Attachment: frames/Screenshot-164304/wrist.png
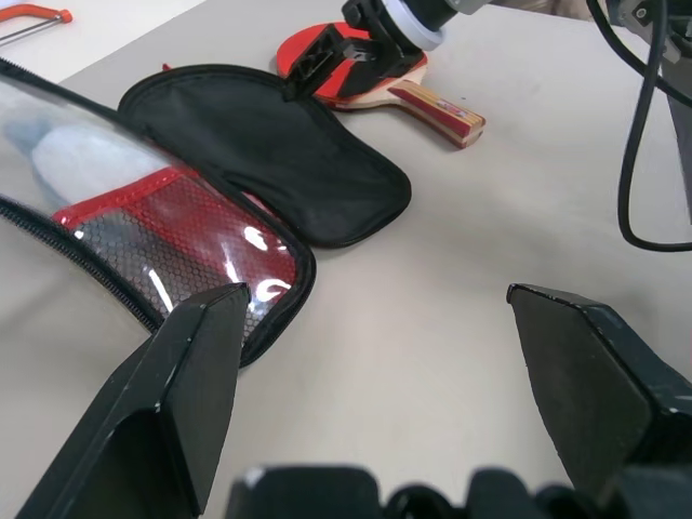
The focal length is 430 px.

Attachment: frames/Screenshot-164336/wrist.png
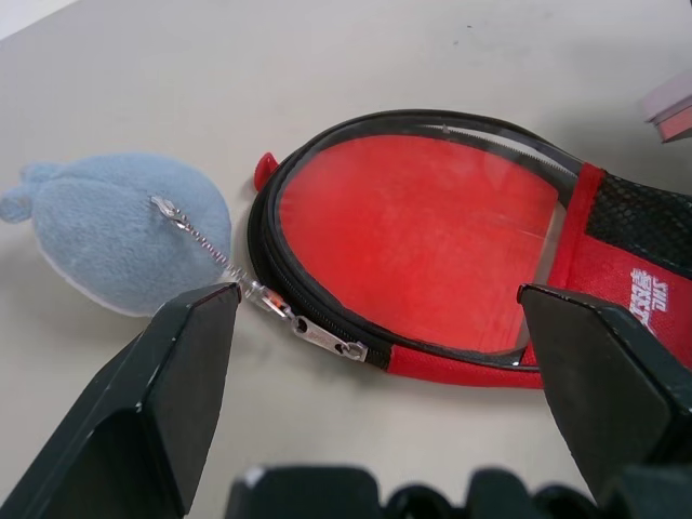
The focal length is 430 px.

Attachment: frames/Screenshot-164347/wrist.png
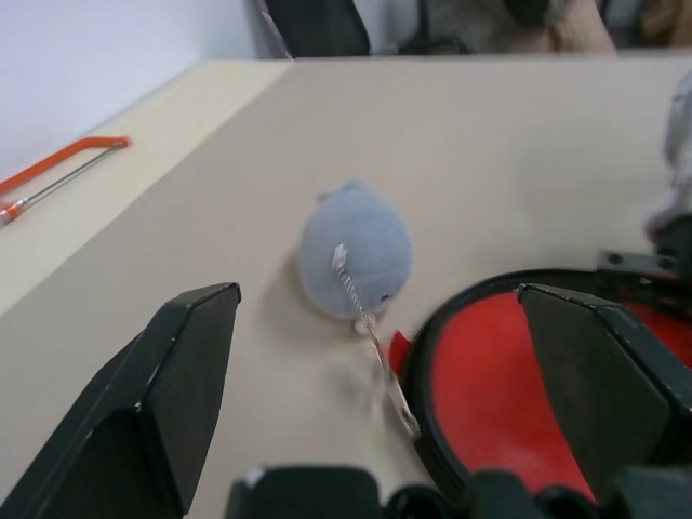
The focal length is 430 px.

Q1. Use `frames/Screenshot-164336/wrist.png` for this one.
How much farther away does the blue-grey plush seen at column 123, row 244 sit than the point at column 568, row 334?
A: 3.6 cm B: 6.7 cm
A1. B

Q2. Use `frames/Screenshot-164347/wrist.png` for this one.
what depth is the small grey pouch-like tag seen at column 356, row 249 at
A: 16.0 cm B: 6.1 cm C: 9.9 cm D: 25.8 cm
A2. D

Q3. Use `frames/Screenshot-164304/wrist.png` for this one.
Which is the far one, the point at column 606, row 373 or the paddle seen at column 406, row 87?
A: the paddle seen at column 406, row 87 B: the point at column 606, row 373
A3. A

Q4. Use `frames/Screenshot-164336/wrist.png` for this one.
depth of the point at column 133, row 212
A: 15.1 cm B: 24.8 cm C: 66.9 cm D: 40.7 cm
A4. A

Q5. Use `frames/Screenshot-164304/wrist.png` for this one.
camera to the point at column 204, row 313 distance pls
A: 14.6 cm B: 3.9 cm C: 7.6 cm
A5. C

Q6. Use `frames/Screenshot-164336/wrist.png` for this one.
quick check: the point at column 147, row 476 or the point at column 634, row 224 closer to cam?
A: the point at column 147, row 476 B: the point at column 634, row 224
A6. A

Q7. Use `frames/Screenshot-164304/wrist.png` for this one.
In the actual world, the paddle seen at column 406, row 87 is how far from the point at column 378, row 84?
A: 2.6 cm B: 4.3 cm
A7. A

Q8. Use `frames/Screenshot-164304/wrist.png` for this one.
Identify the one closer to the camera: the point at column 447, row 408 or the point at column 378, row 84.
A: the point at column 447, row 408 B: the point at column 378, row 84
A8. A

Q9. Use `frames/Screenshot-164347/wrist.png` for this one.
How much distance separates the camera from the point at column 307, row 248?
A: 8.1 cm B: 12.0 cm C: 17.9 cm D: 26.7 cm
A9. D

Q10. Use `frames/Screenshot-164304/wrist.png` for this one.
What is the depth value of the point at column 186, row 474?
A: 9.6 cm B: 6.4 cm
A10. B

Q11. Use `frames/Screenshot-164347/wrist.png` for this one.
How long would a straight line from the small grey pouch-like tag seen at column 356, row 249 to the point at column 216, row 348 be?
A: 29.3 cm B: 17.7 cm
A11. B

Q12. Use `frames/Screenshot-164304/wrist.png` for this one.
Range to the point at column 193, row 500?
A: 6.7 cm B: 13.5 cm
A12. A

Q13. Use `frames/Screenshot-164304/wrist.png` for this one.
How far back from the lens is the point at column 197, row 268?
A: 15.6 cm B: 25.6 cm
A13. B

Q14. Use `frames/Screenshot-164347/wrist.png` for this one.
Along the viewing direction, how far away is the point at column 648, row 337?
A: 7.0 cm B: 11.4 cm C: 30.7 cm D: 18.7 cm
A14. A

